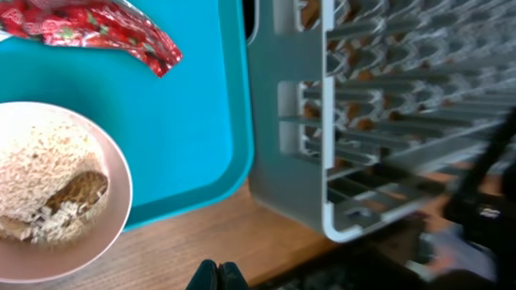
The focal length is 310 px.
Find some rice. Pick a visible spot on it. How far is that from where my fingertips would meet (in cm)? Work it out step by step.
Where the fingertips would meet: at (216, 274), depth ≈ 9.5 cm
Rice: at (34, 186), depth ≈ 21.5 cm
Ahead = object depth − fingertip depth = 21.5 − 9.5 = 12.0 cm
Right of the fingertips ≈ -13.1 cm
Down from the fingertips ≈ -2.0 cm
Straight-line distance = √(ahead² + right² + down²) = √(12.0² + (-13.1)² + (-2.0)²) = 17.9 cm
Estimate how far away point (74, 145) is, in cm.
22.3
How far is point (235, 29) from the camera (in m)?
0.262
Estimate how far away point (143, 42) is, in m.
0.218
